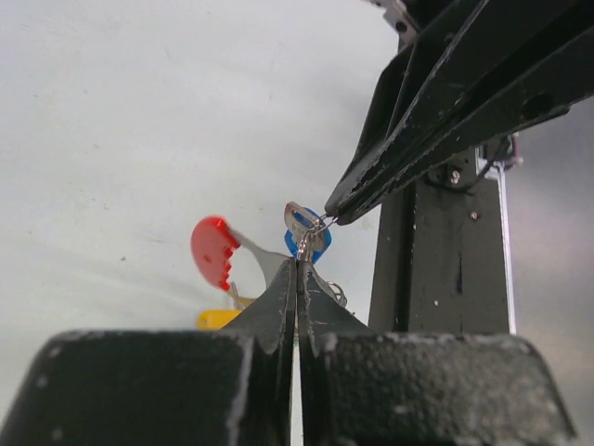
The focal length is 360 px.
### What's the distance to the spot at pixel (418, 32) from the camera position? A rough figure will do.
It's roughly 15 centimeters from the lens.

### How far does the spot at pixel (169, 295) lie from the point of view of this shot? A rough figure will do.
The spot at pixel (169, 295) sits about 34 centimeters away.

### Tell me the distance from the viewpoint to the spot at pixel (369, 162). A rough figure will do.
14 centimeters, roughly.

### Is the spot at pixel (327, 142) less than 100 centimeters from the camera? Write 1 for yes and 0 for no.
1

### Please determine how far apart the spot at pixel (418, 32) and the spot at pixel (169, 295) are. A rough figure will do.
About 29 centimeters.

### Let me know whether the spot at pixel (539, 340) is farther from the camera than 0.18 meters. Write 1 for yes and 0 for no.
1

